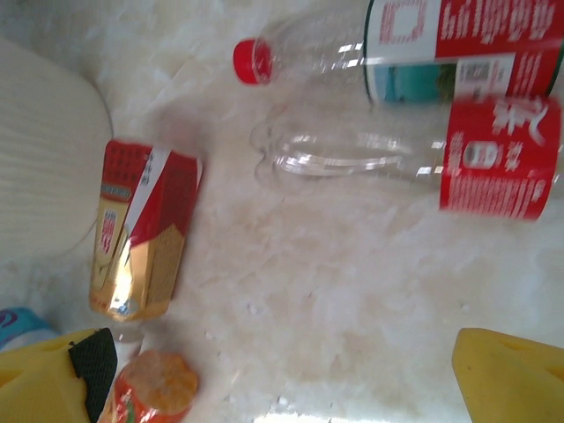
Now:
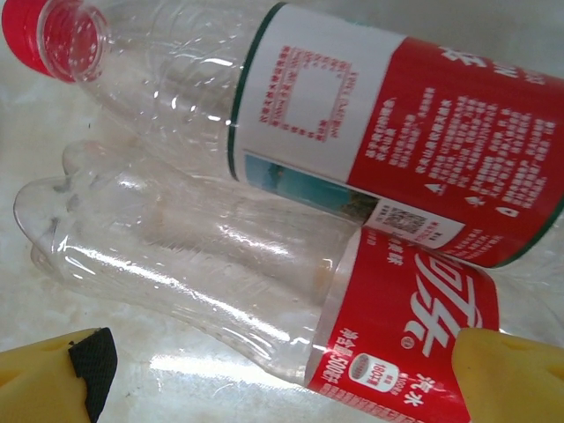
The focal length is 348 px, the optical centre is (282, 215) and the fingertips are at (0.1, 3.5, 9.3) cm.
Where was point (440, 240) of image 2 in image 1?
[505, 75]
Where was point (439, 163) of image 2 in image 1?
[485, 25]
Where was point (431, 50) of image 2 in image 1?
out of view
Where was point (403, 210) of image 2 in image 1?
[473, 63]
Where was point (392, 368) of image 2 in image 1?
[491, 146]
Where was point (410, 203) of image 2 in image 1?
[475, 53]
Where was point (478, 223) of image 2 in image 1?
[523, 47]
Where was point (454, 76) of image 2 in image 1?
out of view
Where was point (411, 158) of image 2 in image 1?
[467, 28]
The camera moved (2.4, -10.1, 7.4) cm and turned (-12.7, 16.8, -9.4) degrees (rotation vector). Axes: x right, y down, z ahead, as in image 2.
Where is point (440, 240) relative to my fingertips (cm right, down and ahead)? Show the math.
Same point in image 1: (505, 75)
Lens distortion: small
Corrected for the turn = (505, 75) rotated by (12.7, -16.8, 9.4) degrees = (419, 34)
Shift in y = 34 - 240 = -206 px
Pixels from centre = 34 - 215 = -181 px
Depth = (focal length * move down - pixels from centre * move ahead) / shift = (348 * (-10.1) - (-181) * 7.4) / (-206) = (-3514.8 - (-1339.4)) / (-206) = -2175.4 / (-206) = 10.6 cm
Right of the camera = (x - centre x) * depth / focal length = (440 - 282) * 10.6 / 348 = 4.8 cm
Down from the camera = (y - centre y) * depth / focal length = (240 - 215) * 10.6 / 348 = 0.8 cm
From the fingertips = (right, down, depth) - fingertips = (4.8, 0.8, 10.6) - (0.1, 3.5, 9.3) = (4.7, -2.7, 1.3) cm
Between the fingers? no
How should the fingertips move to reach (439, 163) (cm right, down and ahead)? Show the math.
Same point in image 1: (485, 25)
Lens distortion: small
Corrected for the turn = (485, 25) rotated by (12.7, -16.8, 9.4) degrees = (416, -24)
Shift in y = -24 - 163 = -187 px
Pixels from centre = -24 - 215 = -239 px
Depth = (focal length * move down - pixels from centre * move ahead) / shift = (348 * (-10.1) - (-239) * 7.4) / (-187) = (-3514.8 - (-1768.6)) / (-187) = -1746.2 / (-187) = 9.3 cm
Right of the camera = (x - centre x) * depth / focal length = (439 - 282) * 9.3 / 348 = 4.2 cm
Down from the camera = (y - centre y) * depth / focal length = (163 - 215) * 9.3 / 348 = -1.4 cm
From the fingertips = (right, down, depth) - fingertips = (4.2, -1.4, 9.3) - (0.1, 3.5, 9.3) = (4.1, -4.9, 0.0) cm
Between the fingers? no
